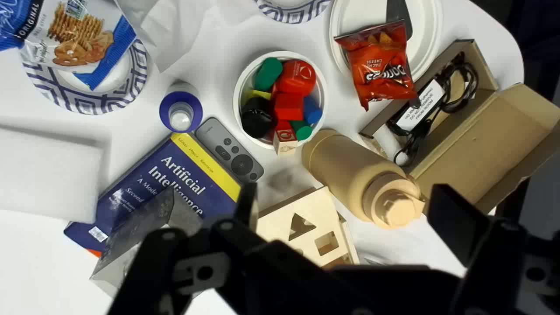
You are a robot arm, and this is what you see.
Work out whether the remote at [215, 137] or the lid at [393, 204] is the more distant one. the remote
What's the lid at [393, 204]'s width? approx. 0.064 m
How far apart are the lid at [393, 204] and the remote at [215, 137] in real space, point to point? approx. 0.308 m
